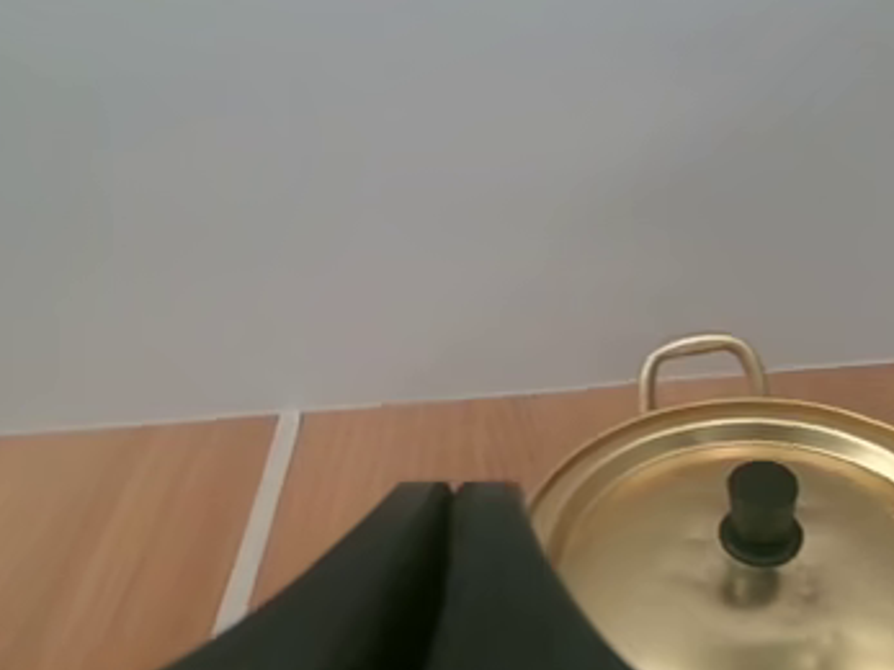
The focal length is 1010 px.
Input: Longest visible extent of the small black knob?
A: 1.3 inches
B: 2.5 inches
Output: A
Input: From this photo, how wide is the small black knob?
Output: 0.8 inches
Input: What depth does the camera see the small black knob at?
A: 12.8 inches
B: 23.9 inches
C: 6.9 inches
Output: A
